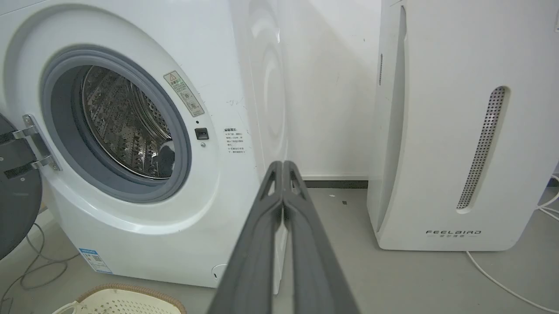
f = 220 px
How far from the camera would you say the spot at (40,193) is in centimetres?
about 48.9 centimeters

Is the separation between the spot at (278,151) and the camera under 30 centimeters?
no

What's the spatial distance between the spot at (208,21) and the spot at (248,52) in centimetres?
about 7.0 centimeters

